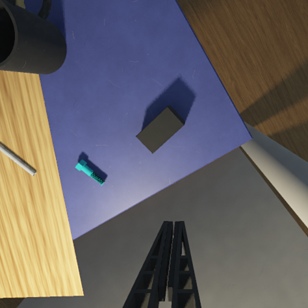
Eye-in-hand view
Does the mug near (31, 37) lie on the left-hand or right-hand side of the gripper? Left!
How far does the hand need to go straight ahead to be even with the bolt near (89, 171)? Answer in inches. Something like 9.3 in.
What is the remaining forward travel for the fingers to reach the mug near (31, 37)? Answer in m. About 0.174 m, forward only.
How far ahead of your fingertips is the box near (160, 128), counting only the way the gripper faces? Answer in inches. Around 8.4 in forward.
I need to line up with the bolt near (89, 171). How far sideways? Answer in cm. 14.6 cm to the left.
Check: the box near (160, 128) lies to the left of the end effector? Yes
